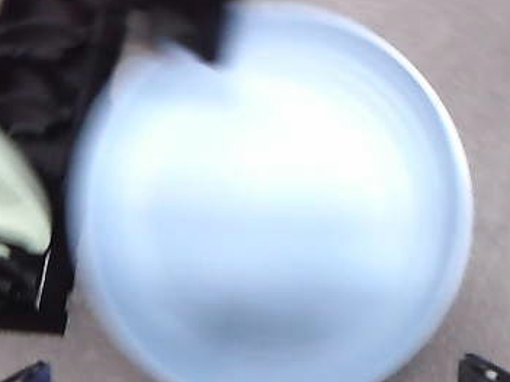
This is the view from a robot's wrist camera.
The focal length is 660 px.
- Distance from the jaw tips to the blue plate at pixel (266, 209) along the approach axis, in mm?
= 252
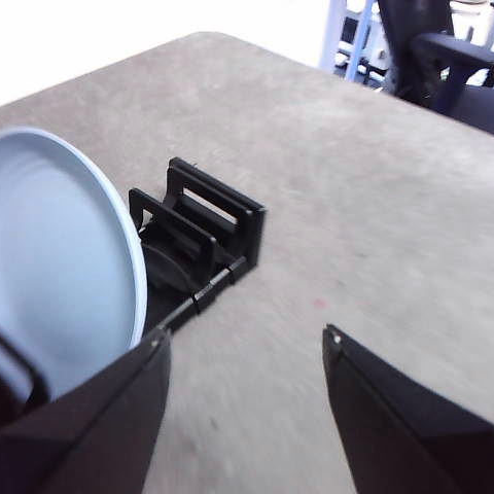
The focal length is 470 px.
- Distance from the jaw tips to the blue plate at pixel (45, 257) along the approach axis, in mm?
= 206
